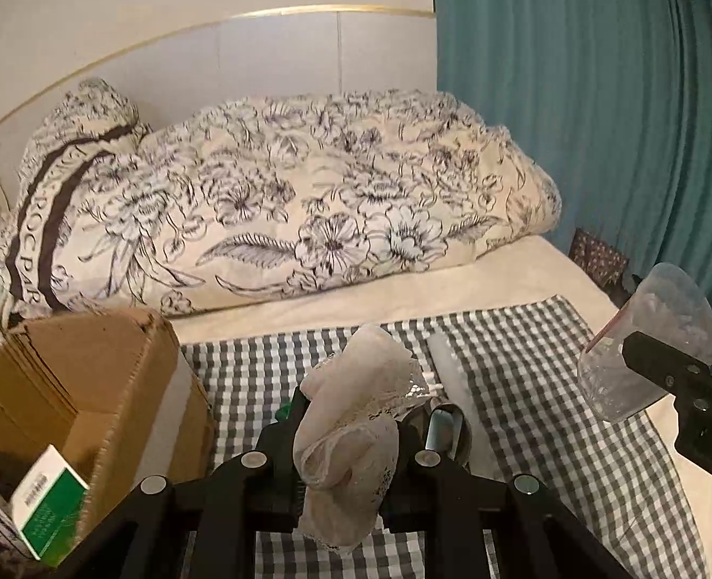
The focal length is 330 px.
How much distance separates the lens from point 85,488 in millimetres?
156

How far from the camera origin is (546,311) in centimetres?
42.1

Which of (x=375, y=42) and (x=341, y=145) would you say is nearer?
(x=341, y=145)

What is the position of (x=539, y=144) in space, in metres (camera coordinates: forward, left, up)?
(1.181, -0.798, 0.636)

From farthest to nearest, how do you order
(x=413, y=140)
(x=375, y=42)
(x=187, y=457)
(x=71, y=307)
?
(x=375, y=42)
(x=413, y=140)
(x=71, y=307)
(x=187, y=457)

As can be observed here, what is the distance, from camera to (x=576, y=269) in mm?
527

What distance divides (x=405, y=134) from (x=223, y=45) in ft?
2.550

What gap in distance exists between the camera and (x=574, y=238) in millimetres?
1554

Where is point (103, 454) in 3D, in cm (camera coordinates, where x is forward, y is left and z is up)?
(12.4, 13.6, -8.7)

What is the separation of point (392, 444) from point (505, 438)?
0.899 feet

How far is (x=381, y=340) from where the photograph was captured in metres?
0.096

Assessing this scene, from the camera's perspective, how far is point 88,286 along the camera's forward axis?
36.9 centimetres

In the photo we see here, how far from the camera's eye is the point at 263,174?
470 mm

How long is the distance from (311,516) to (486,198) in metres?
0.576

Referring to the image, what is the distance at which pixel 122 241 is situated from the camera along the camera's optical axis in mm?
383

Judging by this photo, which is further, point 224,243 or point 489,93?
point 489,93

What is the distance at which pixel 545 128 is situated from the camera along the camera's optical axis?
44.75 inches

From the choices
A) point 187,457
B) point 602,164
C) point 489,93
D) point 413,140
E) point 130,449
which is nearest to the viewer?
point 130,449

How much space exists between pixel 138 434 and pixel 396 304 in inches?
14.60

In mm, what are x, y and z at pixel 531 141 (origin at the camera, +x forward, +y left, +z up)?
(1170, -750, 640)

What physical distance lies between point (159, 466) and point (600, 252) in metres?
1.999

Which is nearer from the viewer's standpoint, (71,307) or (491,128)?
(71,307)

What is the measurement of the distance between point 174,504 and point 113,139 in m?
0.801
